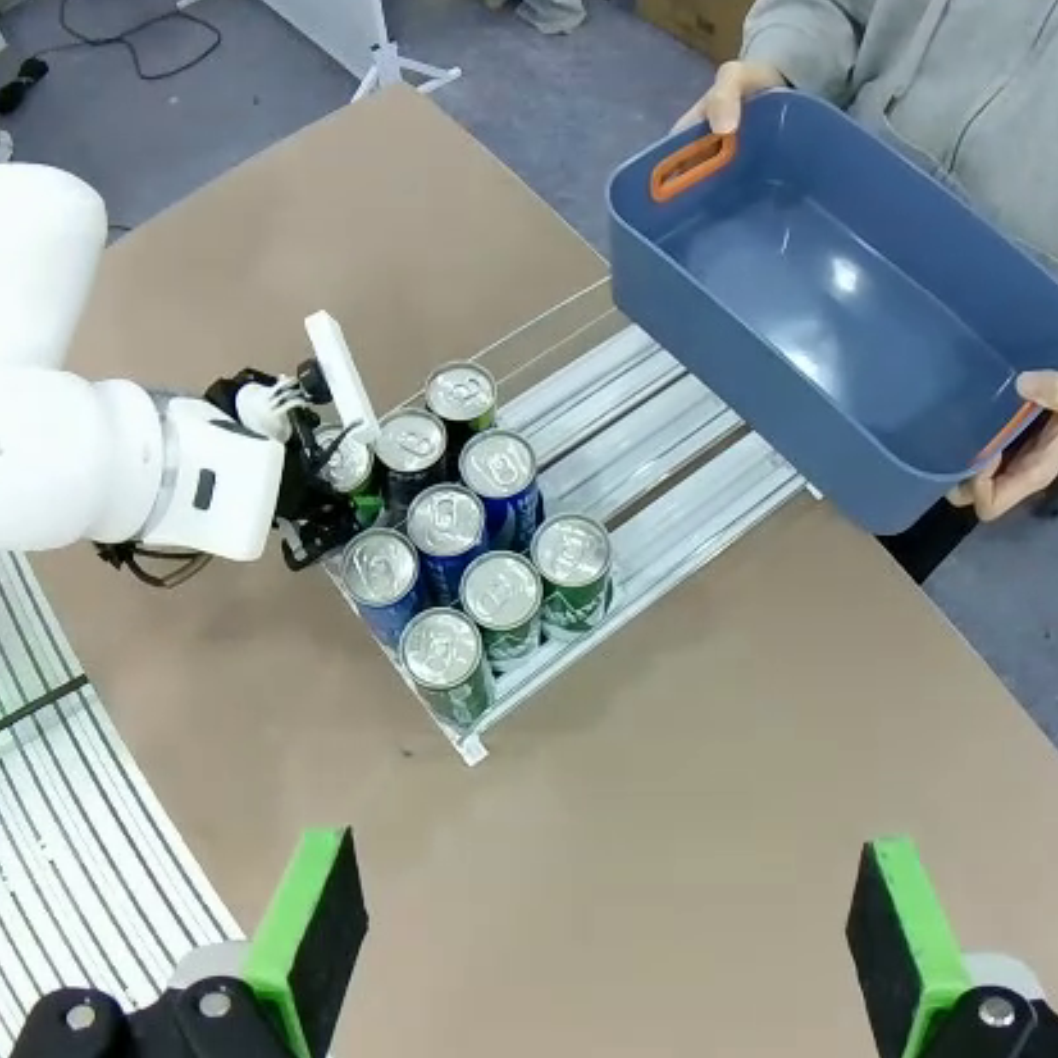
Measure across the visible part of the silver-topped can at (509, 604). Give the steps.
Real span ≈ 4.5 cm
Edges: (478, 621), (541, 588)
Apparent span = √((541 − 478)² + (621 − 588)²) = 71 px
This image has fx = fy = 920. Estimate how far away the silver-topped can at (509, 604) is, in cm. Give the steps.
Distance from the camera = focal length × real span / apparent span = 920 × 4.5 / 71 = 58.3 cm
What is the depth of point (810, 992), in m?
0.64
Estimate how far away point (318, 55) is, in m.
2.08
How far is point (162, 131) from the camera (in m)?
1.99
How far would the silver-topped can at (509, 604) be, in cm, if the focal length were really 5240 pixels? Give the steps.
Distance from the camera = focal length × real span / apparent span = 5240 × 4.5 / 71 = 332.1 cm
